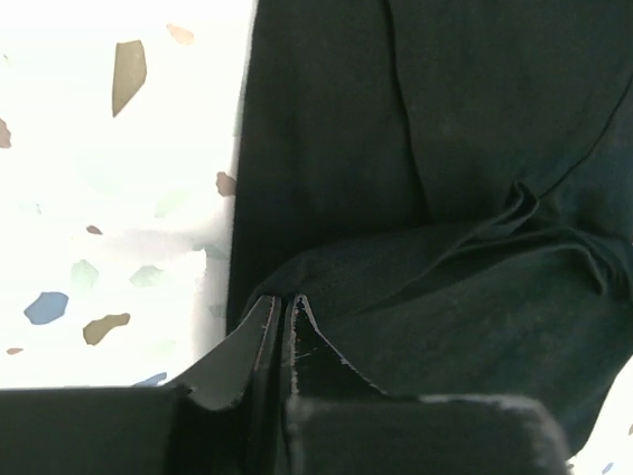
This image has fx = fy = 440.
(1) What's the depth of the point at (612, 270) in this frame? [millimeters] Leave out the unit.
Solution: 266
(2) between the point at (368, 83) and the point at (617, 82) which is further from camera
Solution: point at (617, 82)
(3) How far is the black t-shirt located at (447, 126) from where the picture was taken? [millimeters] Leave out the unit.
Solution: 207
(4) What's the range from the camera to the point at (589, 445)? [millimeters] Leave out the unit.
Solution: 368
